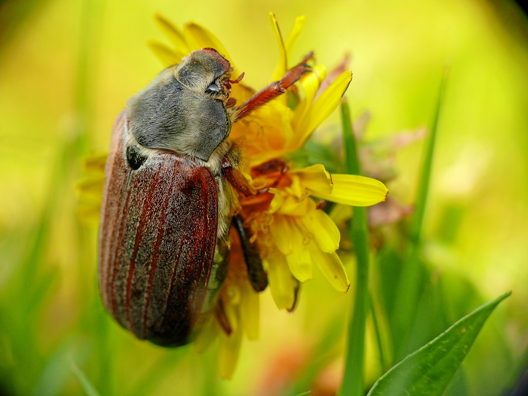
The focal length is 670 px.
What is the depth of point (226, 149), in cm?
5.4
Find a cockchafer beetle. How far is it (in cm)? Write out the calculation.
Pixel: (175, 198)
Edge pixels: (147, 337), (206, 48)
Size in the image = √((206 − 147)² + (337 − 48)²) = 295 px
Real size ≈ 2.4 cm
Depth = focal length × real size / size in the image = 670 × 2.4 / 295 = 5.5 cm
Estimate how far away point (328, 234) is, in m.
0.05
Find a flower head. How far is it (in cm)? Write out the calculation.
Pixel: (276, 193)
Edge pixels: (231, 373), (273, 16)
Size in the image = √((273 − 231)² + (373 − 16)²) = 359 px
Real size ≈ 2.9 cm
Depth = focal length × real size / size in the image = 670 × 2.9 / 359 = 5.4 cm
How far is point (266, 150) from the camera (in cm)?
5.6
